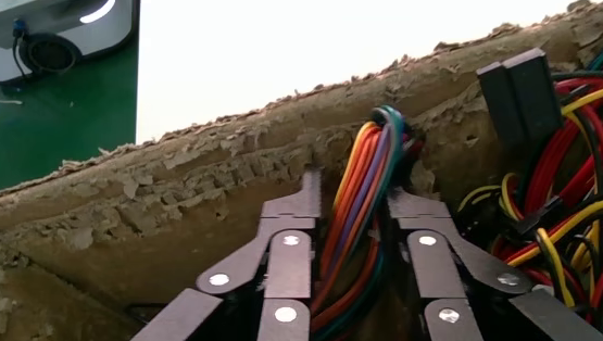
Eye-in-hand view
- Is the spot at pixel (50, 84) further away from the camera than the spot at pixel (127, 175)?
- Yes
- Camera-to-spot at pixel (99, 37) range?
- Approx. 183 centimeters
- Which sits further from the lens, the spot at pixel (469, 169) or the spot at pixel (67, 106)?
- The spot at pixel (67, 106)
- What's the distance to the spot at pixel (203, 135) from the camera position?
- Approx. 18 centimeters
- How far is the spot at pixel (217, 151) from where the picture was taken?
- Approx. 18 centimeters
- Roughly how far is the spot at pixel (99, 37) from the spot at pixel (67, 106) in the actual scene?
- Approx. 29 centimeters
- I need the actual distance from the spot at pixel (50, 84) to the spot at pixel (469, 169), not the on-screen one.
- Approx. 209 centimeters
